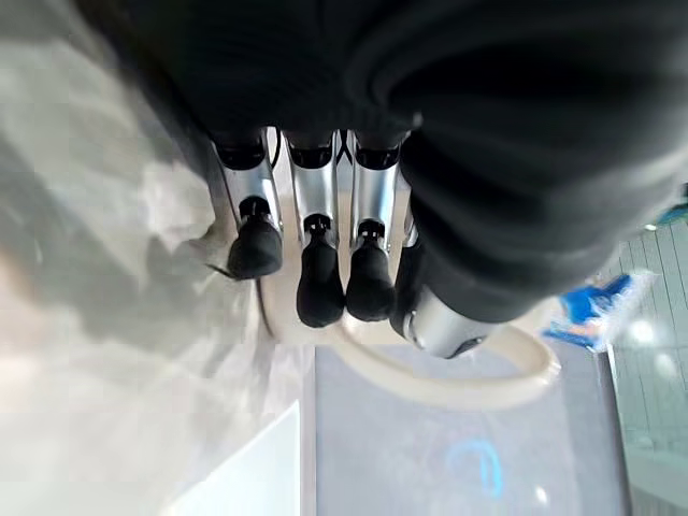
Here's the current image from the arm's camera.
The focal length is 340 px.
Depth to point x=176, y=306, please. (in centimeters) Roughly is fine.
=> Close to 10 centimeters.
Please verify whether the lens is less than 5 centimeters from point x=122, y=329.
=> No
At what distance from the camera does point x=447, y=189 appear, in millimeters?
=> The camera is 64 millimeters from point x=447, y=189.
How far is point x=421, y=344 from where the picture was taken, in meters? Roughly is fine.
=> 0.12 meters, roughly.
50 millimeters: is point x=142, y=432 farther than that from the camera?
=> Yes
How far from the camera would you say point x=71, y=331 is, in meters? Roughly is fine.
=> 0.06 meters from the camera.
